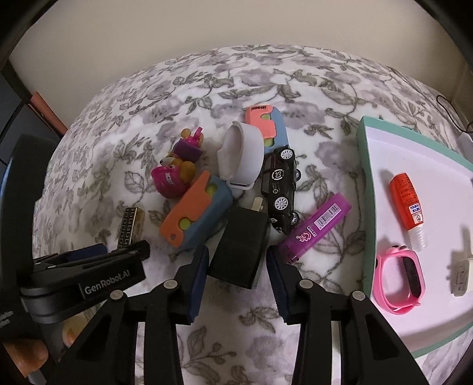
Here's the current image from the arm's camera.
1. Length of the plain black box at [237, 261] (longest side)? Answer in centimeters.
Approximately 4.9 centimeters.
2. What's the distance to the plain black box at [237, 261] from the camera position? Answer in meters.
About 0.105 meters from the camera.
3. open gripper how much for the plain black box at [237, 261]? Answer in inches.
1.1 inches or so.
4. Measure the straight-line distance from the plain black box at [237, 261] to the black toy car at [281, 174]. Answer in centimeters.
Roughly 7.2 centimeters.
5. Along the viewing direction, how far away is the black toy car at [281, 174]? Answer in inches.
The camera is 5.2 inches from the black toy car at [281, 174].
